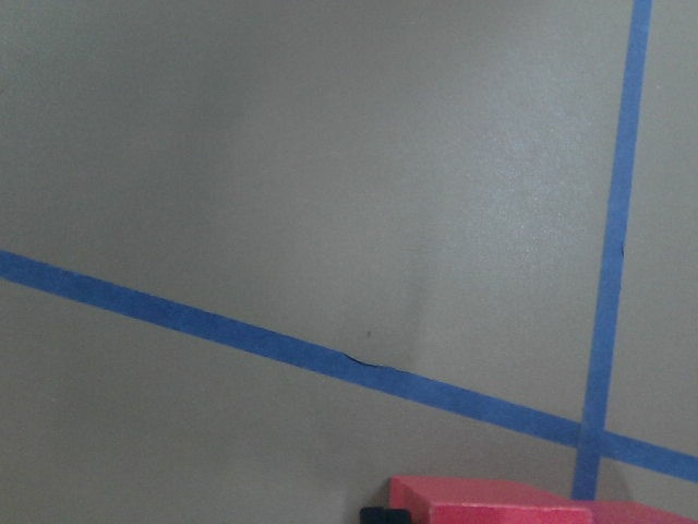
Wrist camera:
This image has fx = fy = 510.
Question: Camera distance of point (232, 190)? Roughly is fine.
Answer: Roughly 21 centimetres.

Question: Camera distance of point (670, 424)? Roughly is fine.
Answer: Roughly 21 centimetres.

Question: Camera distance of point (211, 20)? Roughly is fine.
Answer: Roughly 22 centimetres.

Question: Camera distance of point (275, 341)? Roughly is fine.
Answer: Roughly 19 centimetres.

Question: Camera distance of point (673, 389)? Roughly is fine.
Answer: Roughly 21 centimetres.

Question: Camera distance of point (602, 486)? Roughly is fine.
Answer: Roughly 20 centimetres.

